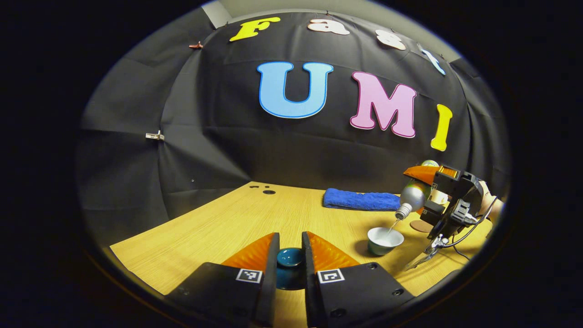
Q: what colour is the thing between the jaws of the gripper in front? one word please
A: teal
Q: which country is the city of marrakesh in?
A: morocco
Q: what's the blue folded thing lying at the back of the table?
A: a towel
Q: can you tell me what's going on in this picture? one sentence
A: a fisheye view of a wooden table with a gripper in front, a second gripper on the right holding something over a small pale cup, and big colourful letters on a black cloth behind.
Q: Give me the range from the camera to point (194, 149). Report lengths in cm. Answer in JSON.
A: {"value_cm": 57.8}
